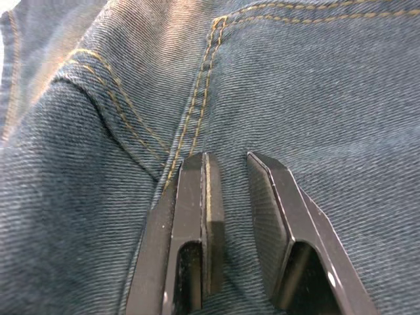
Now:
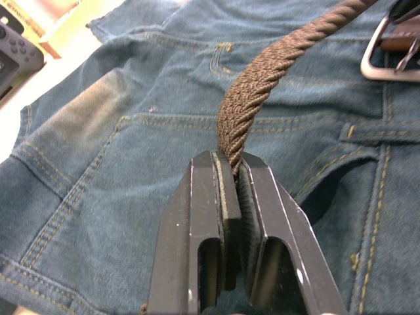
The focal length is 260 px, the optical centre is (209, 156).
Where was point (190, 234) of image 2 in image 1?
on the gripper
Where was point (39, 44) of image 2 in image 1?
out of view
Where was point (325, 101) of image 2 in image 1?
out of view
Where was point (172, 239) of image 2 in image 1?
on the gripper
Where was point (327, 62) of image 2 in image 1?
out of view
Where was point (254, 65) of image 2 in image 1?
out of view
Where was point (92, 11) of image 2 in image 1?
out of view
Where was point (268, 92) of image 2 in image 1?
moved
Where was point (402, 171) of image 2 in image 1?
out of view
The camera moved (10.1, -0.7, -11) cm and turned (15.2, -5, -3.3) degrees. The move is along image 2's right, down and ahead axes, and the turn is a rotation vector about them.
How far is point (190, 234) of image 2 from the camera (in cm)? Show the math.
Match in image 1: it moves with the camera, so can't triangulate
Depth ≈ 5.8 cm
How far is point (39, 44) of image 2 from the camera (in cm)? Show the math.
Match in image 1: out of view, so can't triangulate
Depth ≈ 43.1 cm
